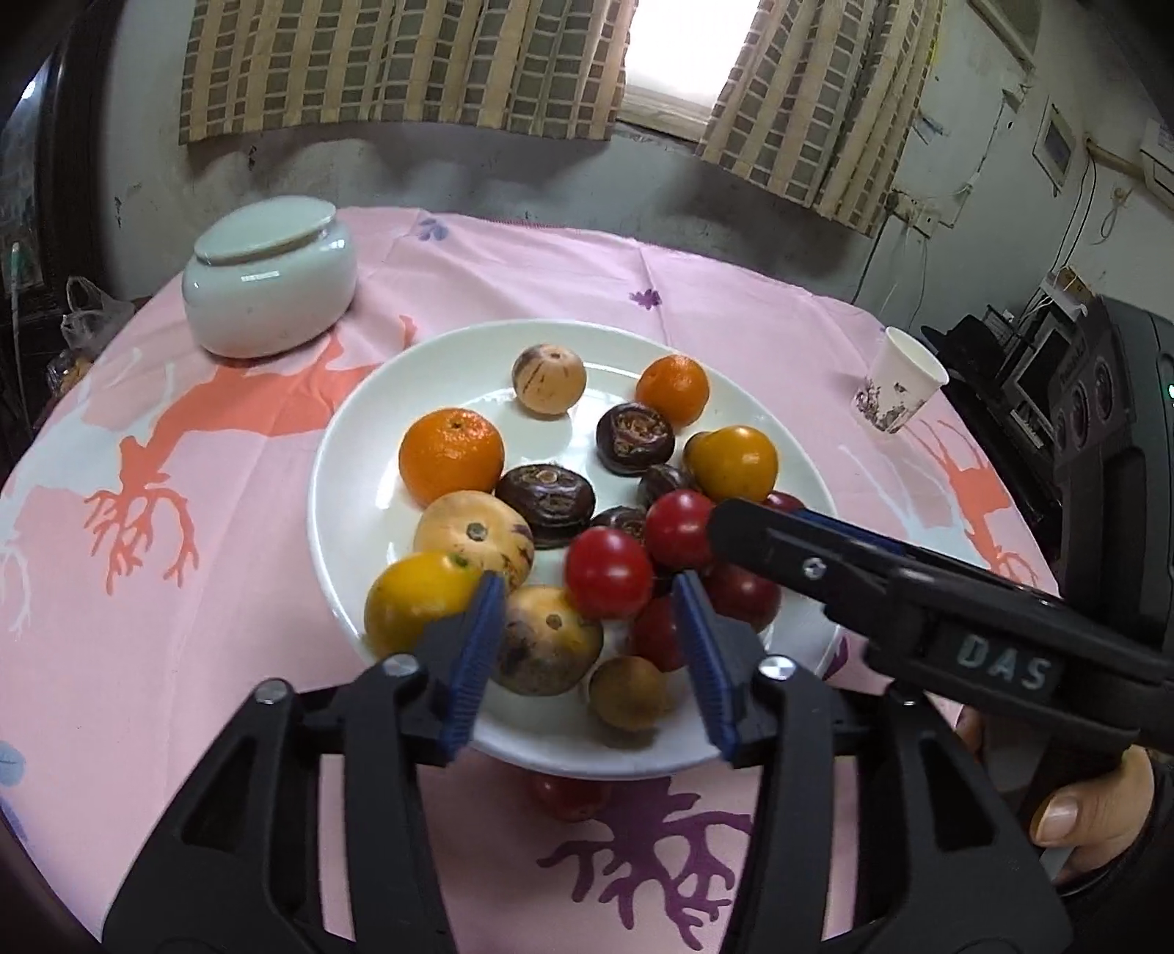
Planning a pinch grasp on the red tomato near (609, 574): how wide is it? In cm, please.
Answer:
3
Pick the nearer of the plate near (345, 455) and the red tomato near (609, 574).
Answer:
red tomato
